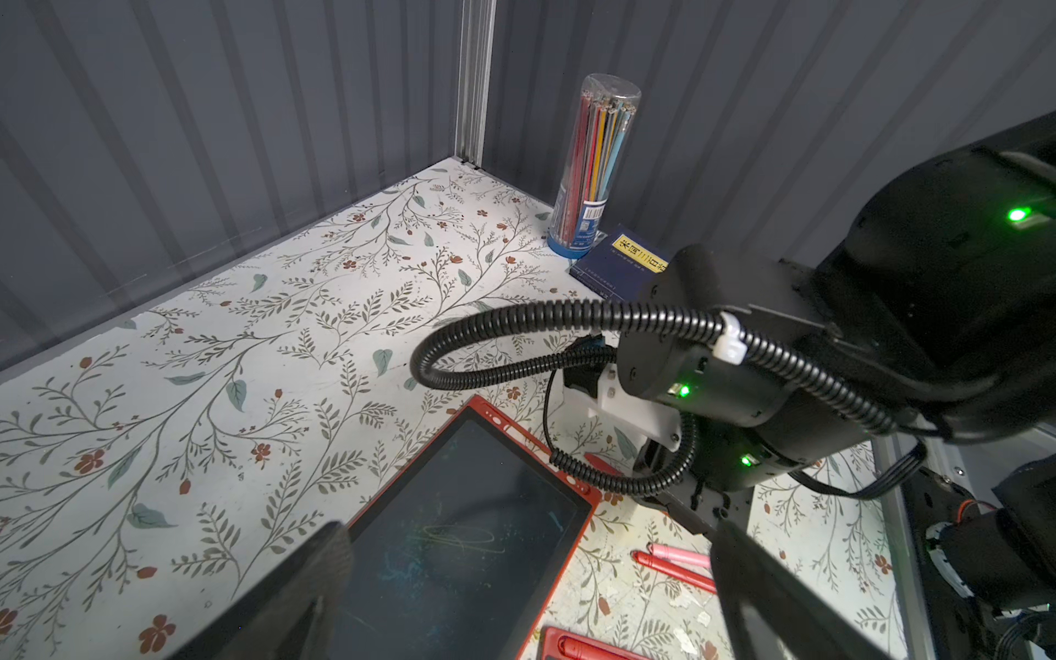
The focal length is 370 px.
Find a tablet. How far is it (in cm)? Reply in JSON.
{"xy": [471, 530], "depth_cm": 28.2}
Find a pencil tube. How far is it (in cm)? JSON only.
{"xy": [610, 97], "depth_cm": 40.7}
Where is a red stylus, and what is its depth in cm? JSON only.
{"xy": [643, 557], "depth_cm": 29.3}
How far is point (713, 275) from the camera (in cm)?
13.9
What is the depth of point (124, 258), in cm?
34.6
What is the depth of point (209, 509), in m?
0.259
